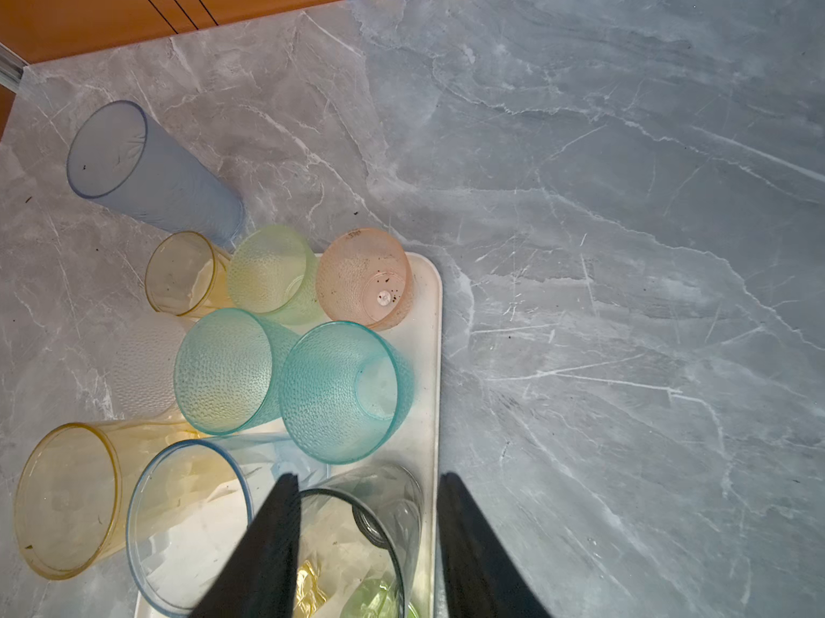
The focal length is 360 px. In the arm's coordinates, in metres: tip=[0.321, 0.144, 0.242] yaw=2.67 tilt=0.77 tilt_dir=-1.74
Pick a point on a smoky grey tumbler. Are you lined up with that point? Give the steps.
Smoky grey tumbler: at (391, 526)
Spot straight below the gripper: (447, 420)
Gap right in the picture ≈ -0.020 m
Gap up in the picture ≈ -0.040 m
Picture right, in the arm's axes = (cos(yaw), sin(yaw)) = (cos(2.67), sin(2.67)) = (-0.891, 0.454)
Picture up, in the arm's axes = (-sin(yaw), cos(yaw)) = (-0.454, -0.891)
Move = gap right × picture right + gap up × picture up = -0.020 × (-0.891, 0.454) + (-0.040) × (-0.454, -0.891) = (0.036, 0.027) m
New position = tip + move = (0.321, 0.144) + (0.036, 0.027) = (0.357, 0.171) m
Distance to move = √(0.036² + 0.027²) = 0.045 m
Lined up (within 0.02 m)? 0.045 ≥ 0.02, so no
